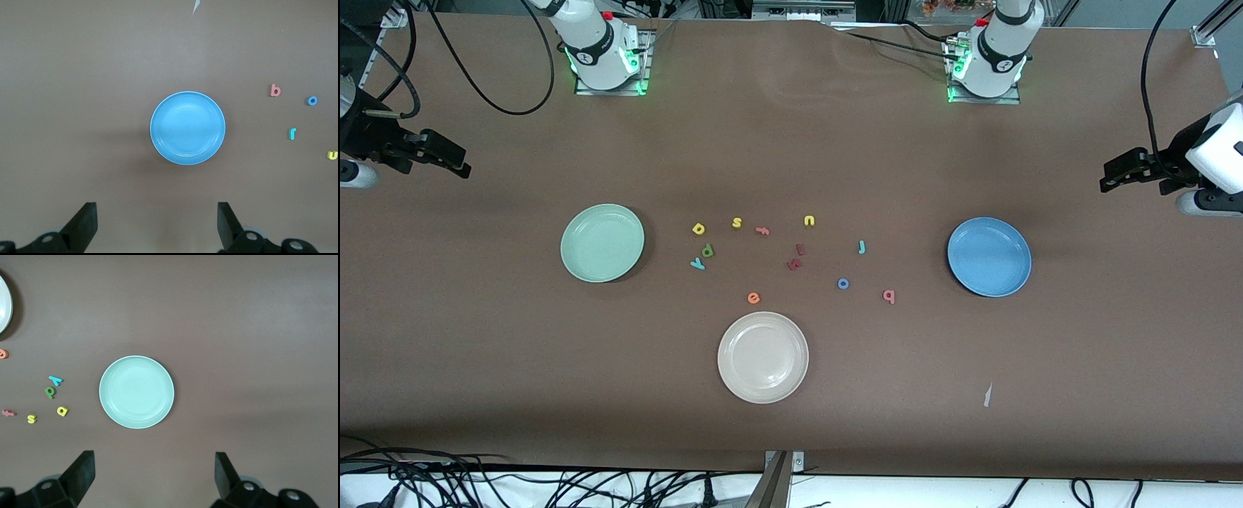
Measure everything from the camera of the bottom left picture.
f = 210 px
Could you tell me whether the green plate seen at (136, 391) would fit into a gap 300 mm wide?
yep
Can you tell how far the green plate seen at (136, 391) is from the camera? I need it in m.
It's about 0.563 m away.
